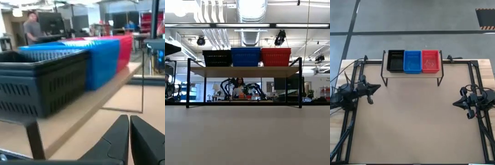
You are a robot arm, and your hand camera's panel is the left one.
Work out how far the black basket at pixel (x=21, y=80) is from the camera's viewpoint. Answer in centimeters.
That's 20.4 cm.
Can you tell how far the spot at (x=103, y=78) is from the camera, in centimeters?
It's roughly 33.5 cm from the lens.
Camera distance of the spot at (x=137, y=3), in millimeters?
I'd estimate 3698 mm.
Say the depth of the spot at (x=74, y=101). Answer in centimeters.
The depth is 26.7 cm.
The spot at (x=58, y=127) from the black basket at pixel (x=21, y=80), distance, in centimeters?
About 6.3 cm apart.
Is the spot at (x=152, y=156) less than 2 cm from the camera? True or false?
false
